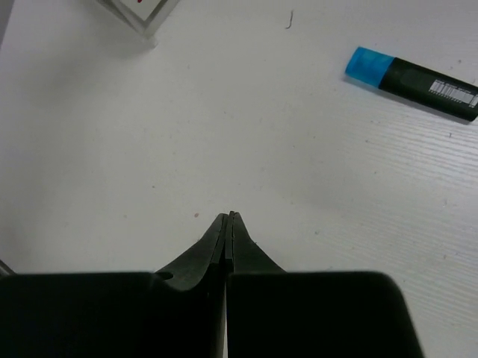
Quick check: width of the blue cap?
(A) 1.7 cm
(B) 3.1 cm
(B)
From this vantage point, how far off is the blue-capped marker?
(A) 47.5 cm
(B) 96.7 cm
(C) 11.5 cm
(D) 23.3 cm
(D)
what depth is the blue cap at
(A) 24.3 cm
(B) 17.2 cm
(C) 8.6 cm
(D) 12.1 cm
(A)
